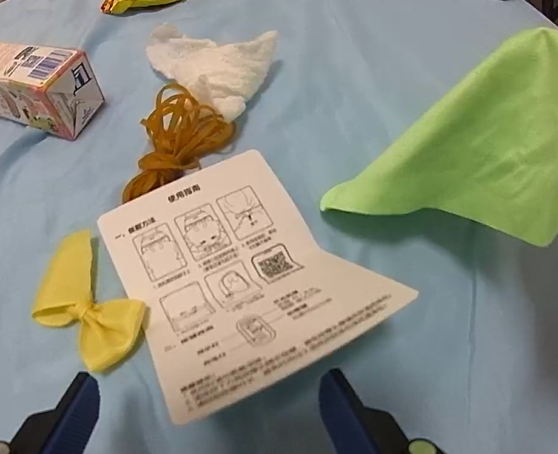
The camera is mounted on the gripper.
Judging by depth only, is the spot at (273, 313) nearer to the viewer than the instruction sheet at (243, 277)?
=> Yes
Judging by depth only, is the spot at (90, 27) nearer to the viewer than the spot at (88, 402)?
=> No
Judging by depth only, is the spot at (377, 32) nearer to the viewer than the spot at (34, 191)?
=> No
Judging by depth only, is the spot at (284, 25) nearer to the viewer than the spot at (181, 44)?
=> No
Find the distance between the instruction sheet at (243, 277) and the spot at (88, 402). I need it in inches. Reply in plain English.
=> Measured point to point, the instruction sheet at (243, 277) and the spot at (88, 402) are 3.4 inches apart.
